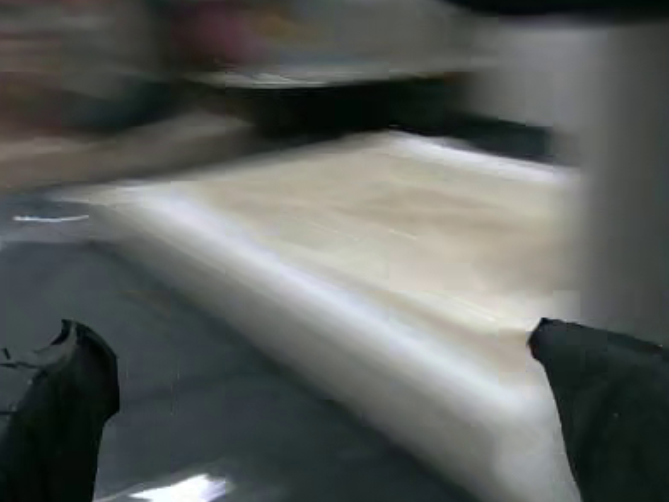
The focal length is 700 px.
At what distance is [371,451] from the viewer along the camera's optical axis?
0.684 ft

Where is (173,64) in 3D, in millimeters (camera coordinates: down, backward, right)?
(-224, -827, -194)

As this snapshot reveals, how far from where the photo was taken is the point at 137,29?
0.806 meters

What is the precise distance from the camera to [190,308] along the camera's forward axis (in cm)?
28.6

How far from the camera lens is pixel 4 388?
76 mm

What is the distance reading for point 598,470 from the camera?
88mm

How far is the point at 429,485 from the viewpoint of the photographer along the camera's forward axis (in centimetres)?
19.3

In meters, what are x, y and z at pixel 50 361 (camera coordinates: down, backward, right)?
(0.014, -0.083, -0.035)

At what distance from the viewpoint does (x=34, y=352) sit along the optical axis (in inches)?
3.48

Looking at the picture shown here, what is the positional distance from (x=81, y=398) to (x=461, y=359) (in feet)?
0.482

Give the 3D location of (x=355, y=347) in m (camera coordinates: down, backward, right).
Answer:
(0.032, -0.235, 0.007)

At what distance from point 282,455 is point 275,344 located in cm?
6.0

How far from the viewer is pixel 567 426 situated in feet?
0.320

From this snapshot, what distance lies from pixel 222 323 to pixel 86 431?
187mm

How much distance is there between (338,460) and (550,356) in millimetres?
116

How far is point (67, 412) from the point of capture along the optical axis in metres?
0.082
